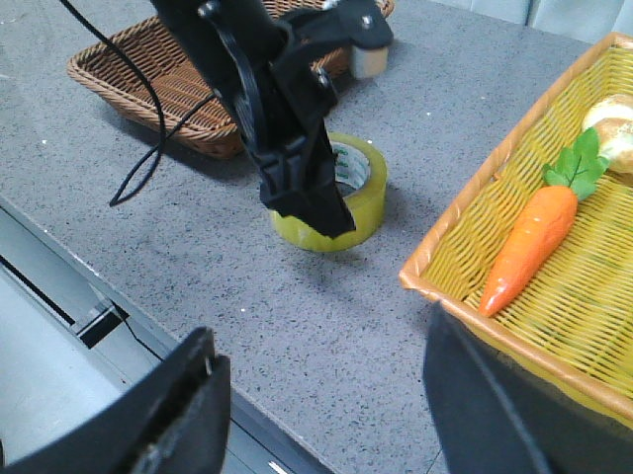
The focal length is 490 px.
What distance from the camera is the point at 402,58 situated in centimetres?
64.6

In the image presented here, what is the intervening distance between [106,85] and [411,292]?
0.372 m

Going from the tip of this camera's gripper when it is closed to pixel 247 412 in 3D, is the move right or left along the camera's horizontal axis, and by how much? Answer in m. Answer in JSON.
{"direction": "left", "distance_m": 0.050}

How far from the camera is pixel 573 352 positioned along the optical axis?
0.350 m

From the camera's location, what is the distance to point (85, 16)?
770mm

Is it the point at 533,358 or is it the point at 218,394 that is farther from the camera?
the point at 533,358

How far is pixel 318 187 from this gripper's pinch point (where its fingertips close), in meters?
0.219

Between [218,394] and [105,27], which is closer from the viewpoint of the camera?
[218,394]

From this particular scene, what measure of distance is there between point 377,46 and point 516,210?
22.7 centimetres

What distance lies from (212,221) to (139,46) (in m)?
0.277

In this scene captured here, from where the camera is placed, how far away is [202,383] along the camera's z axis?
0.315ft

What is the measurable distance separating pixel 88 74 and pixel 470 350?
536 millimetres

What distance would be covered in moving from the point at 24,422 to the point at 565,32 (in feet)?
4.432

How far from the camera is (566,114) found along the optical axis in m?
0.466

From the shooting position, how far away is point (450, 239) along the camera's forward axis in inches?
14.12

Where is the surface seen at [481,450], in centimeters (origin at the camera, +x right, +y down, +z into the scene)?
(2.8, 3.7, 8.1)

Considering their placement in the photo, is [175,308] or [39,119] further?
[39,119]

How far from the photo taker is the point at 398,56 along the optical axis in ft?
2.129

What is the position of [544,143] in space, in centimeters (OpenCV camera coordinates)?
(21.1, -7.5, 44.9)

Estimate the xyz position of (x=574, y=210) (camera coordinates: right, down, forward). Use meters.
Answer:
(0.212, -0.012, 0.398)

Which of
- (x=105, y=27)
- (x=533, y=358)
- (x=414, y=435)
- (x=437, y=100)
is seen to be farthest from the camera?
(x=105, y=27)

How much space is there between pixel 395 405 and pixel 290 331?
0.311 feet

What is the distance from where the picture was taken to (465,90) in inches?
23.25

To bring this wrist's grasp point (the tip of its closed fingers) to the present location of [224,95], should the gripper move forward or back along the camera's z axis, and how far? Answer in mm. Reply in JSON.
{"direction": "forward", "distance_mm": 181}

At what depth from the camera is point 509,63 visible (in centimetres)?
62.5

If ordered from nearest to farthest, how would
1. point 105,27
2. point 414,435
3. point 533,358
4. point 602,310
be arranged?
point 533,358
point 414,435
point 602,310
point 105,27

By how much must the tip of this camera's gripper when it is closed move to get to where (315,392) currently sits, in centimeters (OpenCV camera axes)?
(-0.2, 8.6, 22.9)
